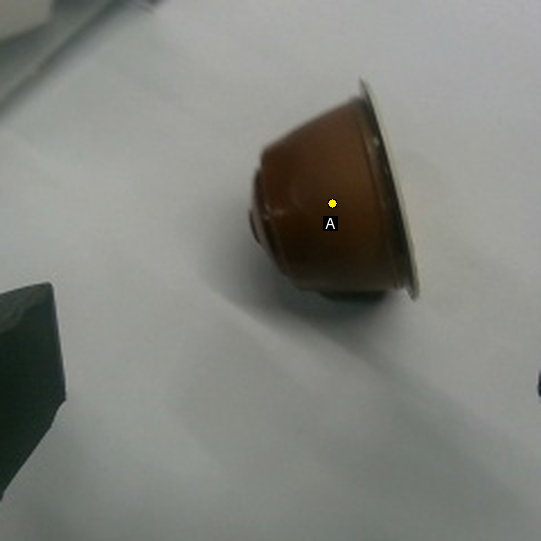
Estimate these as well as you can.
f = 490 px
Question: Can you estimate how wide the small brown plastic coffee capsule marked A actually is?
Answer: 35 millimeters.

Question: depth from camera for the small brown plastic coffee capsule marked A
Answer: 104 millimeters.

